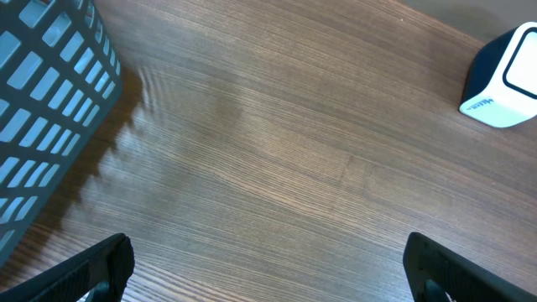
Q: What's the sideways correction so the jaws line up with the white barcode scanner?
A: Estimate: 319 millimetres to the right.
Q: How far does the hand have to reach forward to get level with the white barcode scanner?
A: Roughly 300 millimetres.
